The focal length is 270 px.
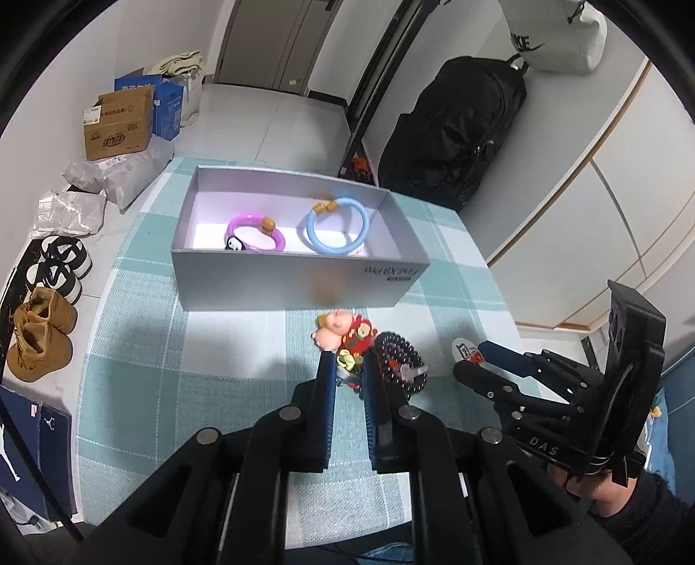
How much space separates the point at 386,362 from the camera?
18.8 centimetres

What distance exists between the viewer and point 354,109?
174.8 centimetres

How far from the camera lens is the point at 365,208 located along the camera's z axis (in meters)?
0.258

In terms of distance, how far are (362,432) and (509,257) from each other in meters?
0.516

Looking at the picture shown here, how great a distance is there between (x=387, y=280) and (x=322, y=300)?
0.052m

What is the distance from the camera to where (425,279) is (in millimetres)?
286

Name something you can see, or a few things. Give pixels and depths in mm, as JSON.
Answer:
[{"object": "grey box", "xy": [300, 278], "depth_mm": 173}, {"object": "checked tablecloth", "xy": [143, 348], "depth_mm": 140}]

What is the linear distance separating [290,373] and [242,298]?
6.1cm

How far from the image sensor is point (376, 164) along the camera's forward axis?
1145mm

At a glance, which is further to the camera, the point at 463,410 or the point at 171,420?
the point at 463,410

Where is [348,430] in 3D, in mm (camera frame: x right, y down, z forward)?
(1, 90, 165)

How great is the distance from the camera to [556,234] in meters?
0.445

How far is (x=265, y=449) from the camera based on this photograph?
6.1 cm

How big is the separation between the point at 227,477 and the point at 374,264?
6.00 inches

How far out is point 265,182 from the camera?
20.4 cm

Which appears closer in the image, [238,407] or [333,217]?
[238,407]

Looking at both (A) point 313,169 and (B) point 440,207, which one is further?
(A) point 313,169

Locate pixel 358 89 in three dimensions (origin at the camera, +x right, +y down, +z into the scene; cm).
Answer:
(9.1, -163.6, 165.1)
